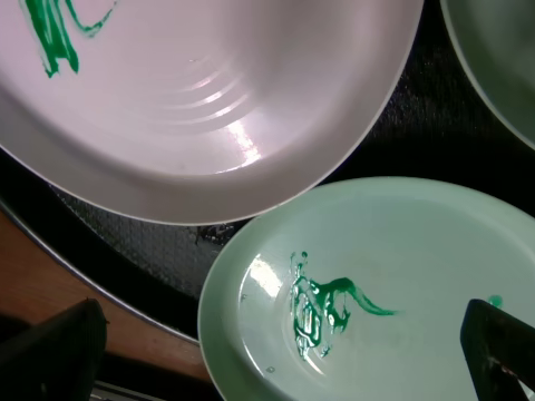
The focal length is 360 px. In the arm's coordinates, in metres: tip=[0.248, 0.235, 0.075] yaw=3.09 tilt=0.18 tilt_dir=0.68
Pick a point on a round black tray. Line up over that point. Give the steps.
Round black tray: pixel (438, 138)
Where the gripper would land: (299, 201)
Error right in the picture ≈ 0.056 m
Error up in the picture ≈ 0.024 m
Picture right, in the arm's axes = (cos(yaw), sin(yaw)) = (cos(3.09), sin(3.09)) = (-0.999, 0.052)
Picture up, in the arm's axes = (-sin(yaw), cos(yaw)) = (-0.052, -0.999)
Move = error right × picture right + error up × picture up = 0.056 × (-0.999, 0.052) + 0.024 × (-0.052, -0.999) = (-0.057, -0.021) m
Target = tip + move = (0.248, 0.235) + (-0.057, -0.021) = (0.191, 0.214) m
Length of the move = √((-0.057)² + (-0.021)²) = 0.061 m
Lined up before the move (within 0.02 m)? 0.061 ≥ 0.02, so no
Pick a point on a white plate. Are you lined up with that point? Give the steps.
White plate: pixel (220, 100)
Where the gripper would land: (299, 201)
Error right in the picture ≈ -0.036 m
Error up in the picture ≈ 0.036 m
Picture right, in the arm's axes = (cos(yaw), sin(yaw)) = (cos(3.09), sin(3.09)) = (-0.999, 0.052)
Picture up, in the arm's axes = (-sin(yaw), cos(yaw)) = (-0.052, -0.999)
Move = error right × picture right + error up × picture up = -0.036 × (-0.999, 0.052) + 0.036 × (-0.052, -0.999) = (0.034, -0.038) m
Target = tip + move = (0.248, 0.235) + (0.034, -0.038) = (0.282, 0.197) m
Length of the move = √(0.034² + (-0.038)²) = 0.051 m
Lined up (within 0.02 m)? 0.051 ≥ 0.02, so no
